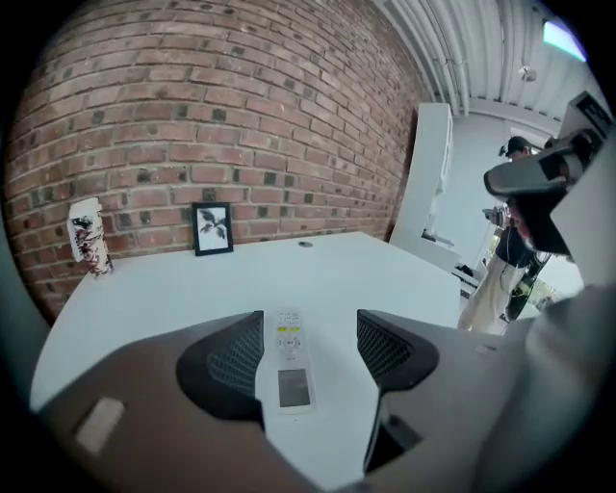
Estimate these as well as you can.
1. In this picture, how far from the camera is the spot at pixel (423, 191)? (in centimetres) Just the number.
93.1
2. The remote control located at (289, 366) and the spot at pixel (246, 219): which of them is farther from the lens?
spot at pixel (246, 219)
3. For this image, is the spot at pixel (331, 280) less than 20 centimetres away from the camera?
no
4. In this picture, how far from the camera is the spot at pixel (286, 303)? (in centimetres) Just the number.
27.5
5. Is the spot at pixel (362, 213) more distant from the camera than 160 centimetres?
no
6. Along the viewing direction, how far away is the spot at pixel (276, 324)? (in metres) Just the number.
0.225
